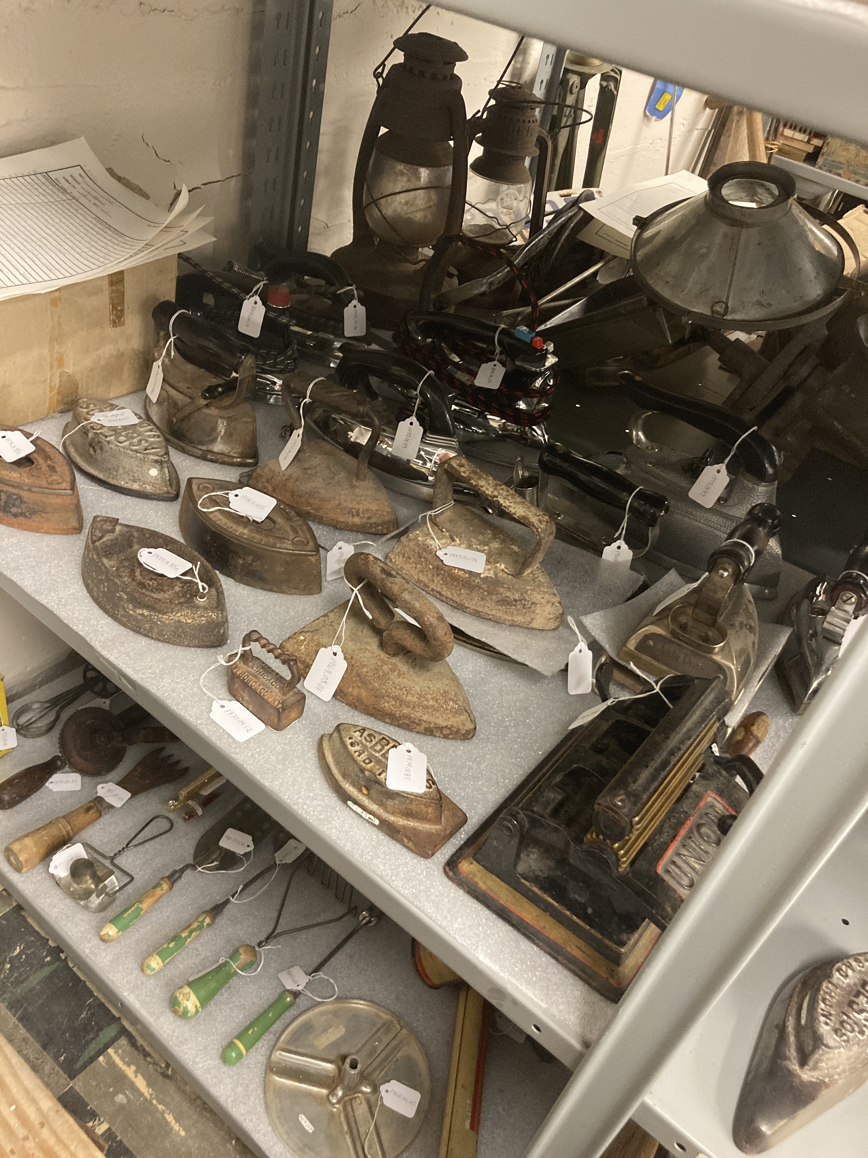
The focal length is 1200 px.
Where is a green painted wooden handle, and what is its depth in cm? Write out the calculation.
Pixel: (211, 983)
Opposite edges: (172, 1012), (254, 949)
Span in pixels = sqrt((254 - 172)^2 + (1012 - 949)^2) = 103 px
Real span: about 8.7 cm
Distance from the camera = focal length * real span / span in pixels = 1200 * 8.7 / 103 = 101.4 cm
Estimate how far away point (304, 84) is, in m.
1.134
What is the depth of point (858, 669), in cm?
56.2
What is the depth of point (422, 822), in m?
0.816
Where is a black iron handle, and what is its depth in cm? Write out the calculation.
Pixel: (602, 483)
Opposite edges: (539, 452), (663, 514)
Span in pixels = sqrt((663 - 539)^2 + (514 - 452)^2) = 139 px
Real span: about 11.9 cm
Distance from the camera = focal length * real span / span in pixels = 1200 * 11.9 / 139 = 102.7 cm
